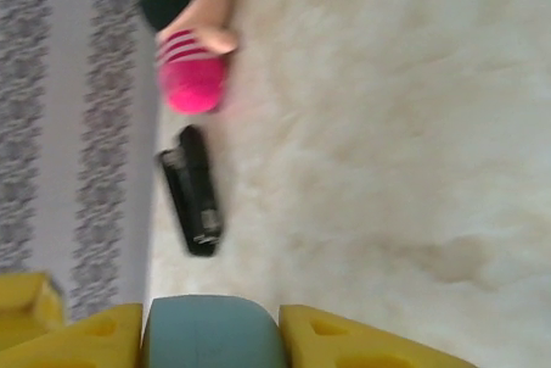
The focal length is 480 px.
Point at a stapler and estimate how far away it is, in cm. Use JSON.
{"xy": [185, 165], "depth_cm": 55.2}
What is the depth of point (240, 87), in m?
0.502
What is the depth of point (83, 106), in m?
0.738
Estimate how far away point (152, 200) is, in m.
0.781
